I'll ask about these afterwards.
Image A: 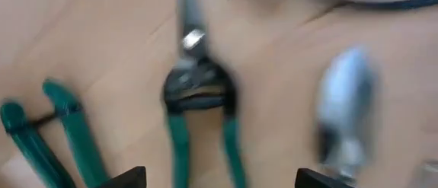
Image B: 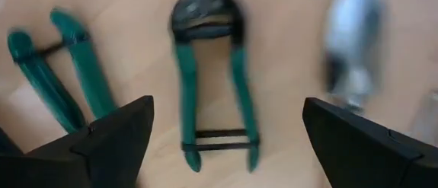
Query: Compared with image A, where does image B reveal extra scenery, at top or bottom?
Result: Bottom
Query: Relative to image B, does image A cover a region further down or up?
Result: Up
